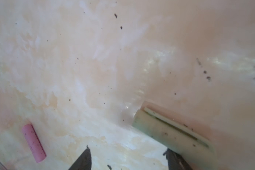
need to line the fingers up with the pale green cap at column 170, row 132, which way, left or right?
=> right
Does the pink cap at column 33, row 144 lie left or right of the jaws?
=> left
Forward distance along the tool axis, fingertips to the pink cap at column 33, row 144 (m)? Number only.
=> 0.069
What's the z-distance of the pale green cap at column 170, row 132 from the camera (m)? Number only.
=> 0.086
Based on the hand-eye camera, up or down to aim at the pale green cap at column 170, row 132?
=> up
